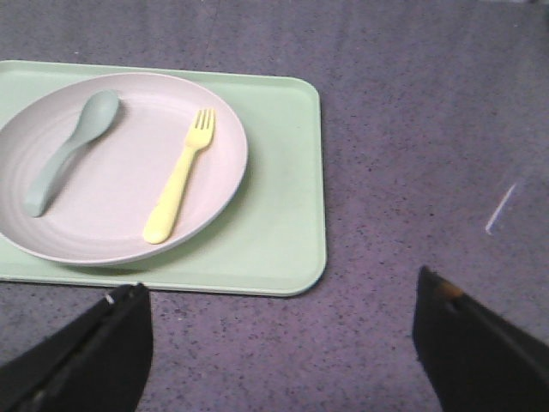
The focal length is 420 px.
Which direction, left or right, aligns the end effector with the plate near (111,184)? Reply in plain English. For alignment with the plate near (111,184), the direction of travel is left.
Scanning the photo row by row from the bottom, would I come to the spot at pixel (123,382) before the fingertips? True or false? True.
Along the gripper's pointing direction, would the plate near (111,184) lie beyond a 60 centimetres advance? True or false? false
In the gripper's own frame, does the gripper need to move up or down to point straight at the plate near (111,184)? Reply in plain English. In the gripper's own frame, the vertical direction toward the plate near (111,184) is down.
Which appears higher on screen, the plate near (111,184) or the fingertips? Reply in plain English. In the photo, the plate near (111,184) appears higher than the fingertips.
